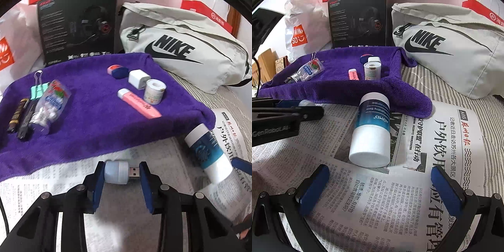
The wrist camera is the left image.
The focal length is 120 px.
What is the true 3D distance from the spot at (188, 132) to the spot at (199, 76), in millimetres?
approx. 172 millimetres

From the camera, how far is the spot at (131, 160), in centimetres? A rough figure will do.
approx. 13 centimetres

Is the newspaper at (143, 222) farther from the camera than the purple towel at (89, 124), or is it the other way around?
the purple towel

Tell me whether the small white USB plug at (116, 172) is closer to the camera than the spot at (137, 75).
yes

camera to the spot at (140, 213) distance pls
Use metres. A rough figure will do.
approx. 0.10 metres

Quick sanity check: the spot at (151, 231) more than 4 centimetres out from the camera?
yes

